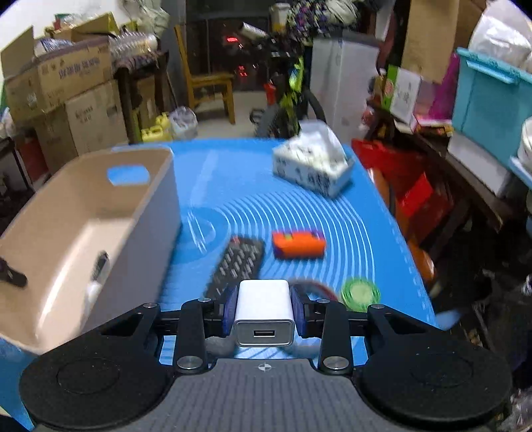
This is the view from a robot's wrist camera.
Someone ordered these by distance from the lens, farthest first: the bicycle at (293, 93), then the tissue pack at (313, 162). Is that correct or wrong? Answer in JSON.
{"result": "correct"}
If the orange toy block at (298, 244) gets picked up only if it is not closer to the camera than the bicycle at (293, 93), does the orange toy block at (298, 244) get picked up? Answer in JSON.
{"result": "no"}
